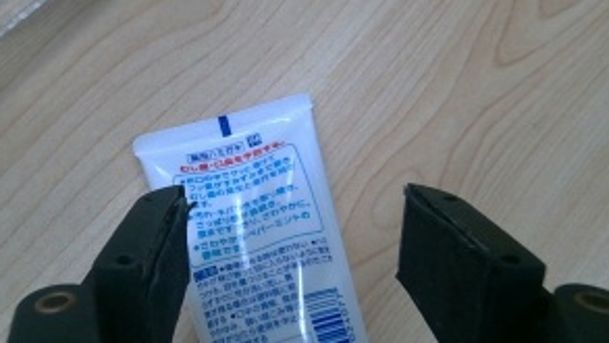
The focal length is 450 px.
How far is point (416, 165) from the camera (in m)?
0.159
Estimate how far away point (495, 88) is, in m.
0.165
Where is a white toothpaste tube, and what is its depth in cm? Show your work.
Position in the image: (271, 294)
Edge pixels: (190, 306), (348, 266)
Apparent size = sqrt((348 - 190)^2 + (306 - 266)^2) = 163 px
True size: about 4.9 cm
Depth = focal length * true size / apparent size = 450 * 4.9 / 163 = 13.5 cm
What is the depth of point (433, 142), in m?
0.161
